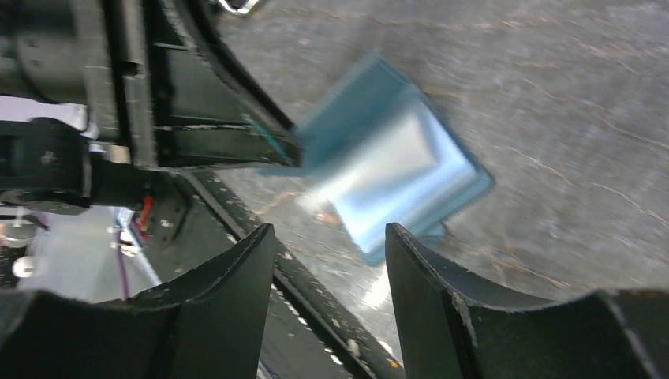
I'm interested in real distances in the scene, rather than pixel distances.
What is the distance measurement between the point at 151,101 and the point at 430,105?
0.565 feet

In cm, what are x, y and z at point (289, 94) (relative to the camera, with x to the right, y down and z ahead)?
(-4.0, -8.9, 31.5)

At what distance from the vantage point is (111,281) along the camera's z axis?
1.532 ft

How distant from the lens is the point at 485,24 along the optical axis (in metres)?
0.222

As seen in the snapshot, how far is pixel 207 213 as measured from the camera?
36.4 centimetres

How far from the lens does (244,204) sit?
0.336 m

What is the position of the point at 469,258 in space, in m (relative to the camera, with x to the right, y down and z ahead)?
(0.086, 0.042, 0.213)

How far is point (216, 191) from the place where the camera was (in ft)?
1.214

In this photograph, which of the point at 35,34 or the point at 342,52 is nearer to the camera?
the point at 35,34

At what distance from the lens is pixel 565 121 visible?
19.1 cm

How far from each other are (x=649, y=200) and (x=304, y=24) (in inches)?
11.13

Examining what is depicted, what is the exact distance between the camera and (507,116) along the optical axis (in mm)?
209

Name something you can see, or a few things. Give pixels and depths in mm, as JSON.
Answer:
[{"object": "blurred card holder", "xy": [394, 174], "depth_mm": 230}]

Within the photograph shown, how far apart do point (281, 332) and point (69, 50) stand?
243mm

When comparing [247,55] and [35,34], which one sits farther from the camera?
[247,55]

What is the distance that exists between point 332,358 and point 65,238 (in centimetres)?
55.3

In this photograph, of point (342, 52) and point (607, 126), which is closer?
point (607, 126)

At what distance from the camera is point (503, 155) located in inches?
8.18
